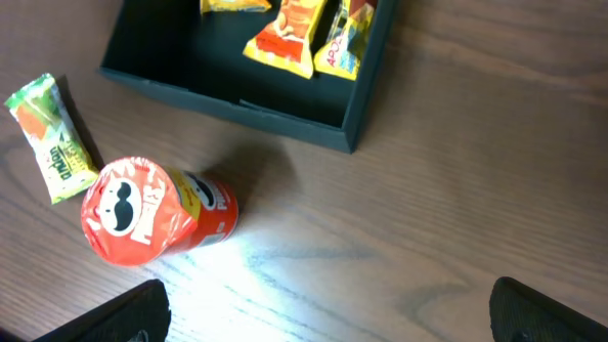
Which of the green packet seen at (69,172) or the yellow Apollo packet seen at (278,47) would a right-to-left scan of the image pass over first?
The yellow Apollo packet.
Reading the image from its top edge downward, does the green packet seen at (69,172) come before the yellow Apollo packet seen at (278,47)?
No.
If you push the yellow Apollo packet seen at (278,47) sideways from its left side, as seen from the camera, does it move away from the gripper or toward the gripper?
Toward the gripper.
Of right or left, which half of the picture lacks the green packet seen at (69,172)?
Right.
